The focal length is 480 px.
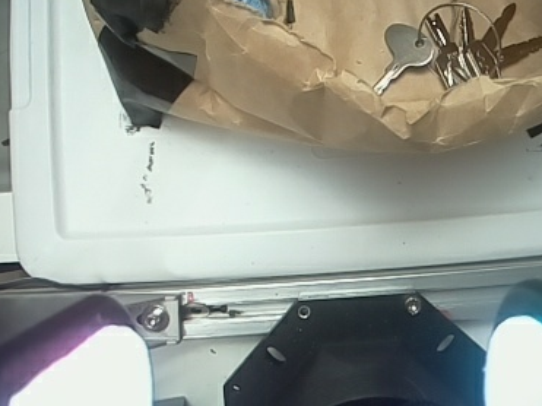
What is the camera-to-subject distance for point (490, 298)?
0.929ft

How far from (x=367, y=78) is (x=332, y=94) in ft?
0.432

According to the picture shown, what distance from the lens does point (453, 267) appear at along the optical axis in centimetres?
28.4

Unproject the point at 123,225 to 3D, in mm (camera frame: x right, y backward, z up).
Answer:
(-91, -304, -14)

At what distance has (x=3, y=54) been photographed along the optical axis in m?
0.324

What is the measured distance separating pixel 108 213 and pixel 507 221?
0.792ft

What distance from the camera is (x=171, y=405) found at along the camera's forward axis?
0.306 m

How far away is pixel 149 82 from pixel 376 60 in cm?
13.5

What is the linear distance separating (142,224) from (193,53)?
15.0 centimetres

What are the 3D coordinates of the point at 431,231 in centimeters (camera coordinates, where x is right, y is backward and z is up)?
(9.5, -28.2, -1.7)

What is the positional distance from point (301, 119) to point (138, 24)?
0.070 meters

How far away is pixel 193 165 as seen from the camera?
297 mm

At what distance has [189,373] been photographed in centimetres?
30.6

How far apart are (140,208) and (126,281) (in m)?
0.045

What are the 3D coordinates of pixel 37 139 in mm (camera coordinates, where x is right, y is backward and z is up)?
(-148, -305, 39)

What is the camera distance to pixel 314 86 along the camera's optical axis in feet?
0.530

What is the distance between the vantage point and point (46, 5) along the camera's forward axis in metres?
0.302

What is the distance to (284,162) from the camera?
0.291 metres
